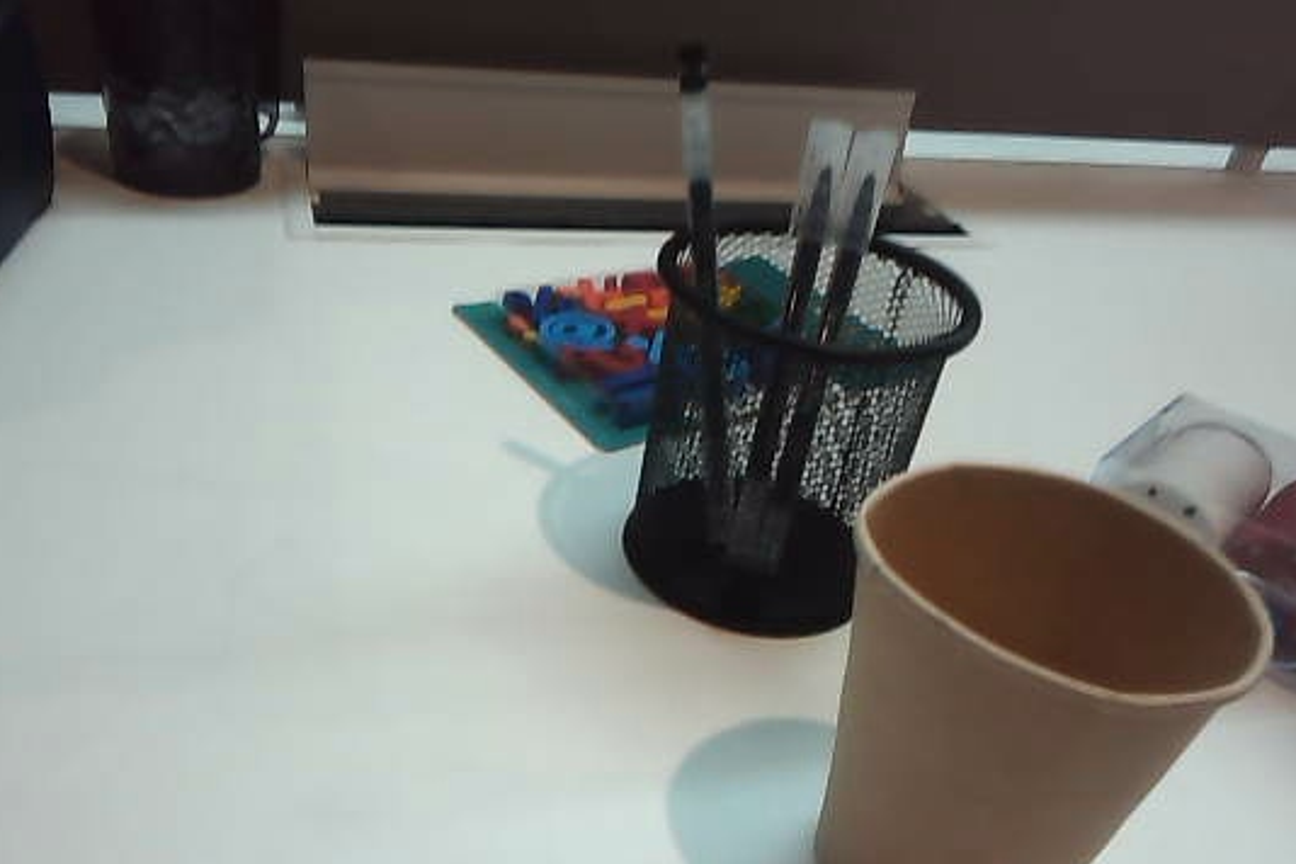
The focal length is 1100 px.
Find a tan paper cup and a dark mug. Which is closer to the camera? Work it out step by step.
Tan paper cup: at (1047, 639), depth ≈ 25.6 cm
Dark mug: at (185, 27), depth ≈ 52.5 cm
Depths: 25.6 < 52.5
Closer: tan paper cup
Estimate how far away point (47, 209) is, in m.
0.531
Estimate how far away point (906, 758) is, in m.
0.219
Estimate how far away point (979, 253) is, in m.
0.624
